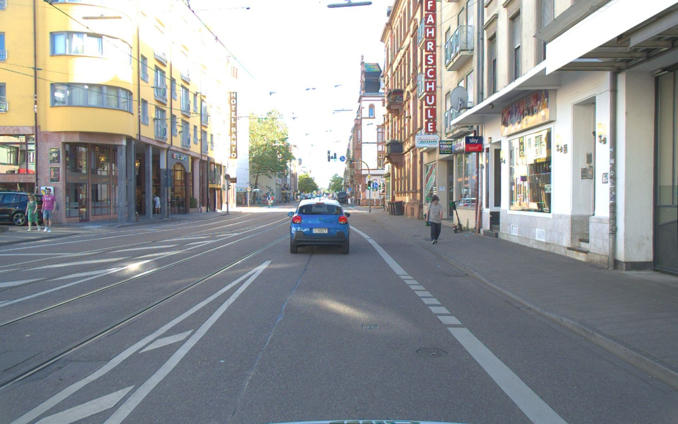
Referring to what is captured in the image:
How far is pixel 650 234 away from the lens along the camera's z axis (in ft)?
35.8

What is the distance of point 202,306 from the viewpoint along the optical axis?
8161mm

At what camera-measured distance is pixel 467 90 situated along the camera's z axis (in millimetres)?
23778

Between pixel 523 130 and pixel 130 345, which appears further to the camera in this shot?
pixel 523 130

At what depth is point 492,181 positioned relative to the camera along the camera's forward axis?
20.0 metres

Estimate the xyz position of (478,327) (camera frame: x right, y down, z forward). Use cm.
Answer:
(167, 141, 711)

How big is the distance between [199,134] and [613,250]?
46246 mm

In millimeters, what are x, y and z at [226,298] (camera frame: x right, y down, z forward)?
(-1808, 1307, 8708)

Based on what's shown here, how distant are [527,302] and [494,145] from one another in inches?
469

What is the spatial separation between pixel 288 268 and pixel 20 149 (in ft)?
108

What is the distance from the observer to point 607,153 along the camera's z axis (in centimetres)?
1160

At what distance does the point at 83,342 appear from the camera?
6.17 meters

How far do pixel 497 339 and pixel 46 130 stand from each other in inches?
1257

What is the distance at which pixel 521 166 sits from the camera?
1796cm

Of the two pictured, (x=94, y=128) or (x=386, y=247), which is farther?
(x=94, y=128)

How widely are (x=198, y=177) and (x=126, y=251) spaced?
38.0m

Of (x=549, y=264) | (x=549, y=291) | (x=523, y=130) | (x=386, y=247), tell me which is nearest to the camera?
(x=549, y=291)

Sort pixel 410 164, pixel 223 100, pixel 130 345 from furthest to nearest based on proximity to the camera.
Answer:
pixel 223 100, pixel 410 164, pixel 130 345

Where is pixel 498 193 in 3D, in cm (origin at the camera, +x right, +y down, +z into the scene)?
(542, -51, 2012)

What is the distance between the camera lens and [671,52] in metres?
9.39

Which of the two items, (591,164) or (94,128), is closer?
(591,164)

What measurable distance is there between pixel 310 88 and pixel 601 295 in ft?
54.6

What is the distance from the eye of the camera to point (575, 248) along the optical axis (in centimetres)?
1291
